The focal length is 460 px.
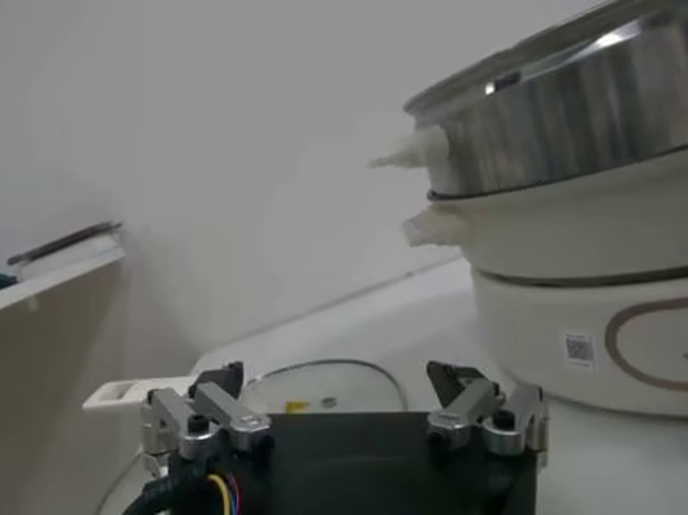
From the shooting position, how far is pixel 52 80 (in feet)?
2.120

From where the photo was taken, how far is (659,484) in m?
0.238

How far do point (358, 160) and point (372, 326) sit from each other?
25.4cm

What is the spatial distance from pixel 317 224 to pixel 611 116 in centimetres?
51.1

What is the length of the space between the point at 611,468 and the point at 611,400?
0.125 feet

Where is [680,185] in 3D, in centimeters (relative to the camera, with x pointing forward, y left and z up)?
(22.4, -15.6, 3.3)

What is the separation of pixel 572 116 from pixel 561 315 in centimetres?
11.4

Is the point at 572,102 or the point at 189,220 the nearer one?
the point at 572,102

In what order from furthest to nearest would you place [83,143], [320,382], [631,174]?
[83,143]
[320,382]
[631,174]

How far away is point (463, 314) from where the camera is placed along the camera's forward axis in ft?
1.728

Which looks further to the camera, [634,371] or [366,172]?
[366,172]

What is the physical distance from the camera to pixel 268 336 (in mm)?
703

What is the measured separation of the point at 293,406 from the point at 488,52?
0.557 metres

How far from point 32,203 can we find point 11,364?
0.921 feet

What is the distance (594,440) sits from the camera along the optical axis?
0.922ft

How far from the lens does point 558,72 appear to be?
0.767ft

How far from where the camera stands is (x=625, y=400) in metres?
0.271

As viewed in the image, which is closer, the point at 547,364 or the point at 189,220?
the point at 547,364

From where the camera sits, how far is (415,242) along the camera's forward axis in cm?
33.9

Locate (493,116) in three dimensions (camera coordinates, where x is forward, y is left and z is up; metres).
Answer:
(0.266, -0.084, 0.079)

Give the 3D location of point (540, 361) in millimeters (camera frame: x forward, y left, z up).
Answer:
(307, -127, -68)

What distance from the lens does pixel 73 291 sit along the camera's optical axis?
0.713 m

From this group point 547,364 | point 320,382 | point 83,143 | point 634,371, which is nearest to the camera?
point 634,371
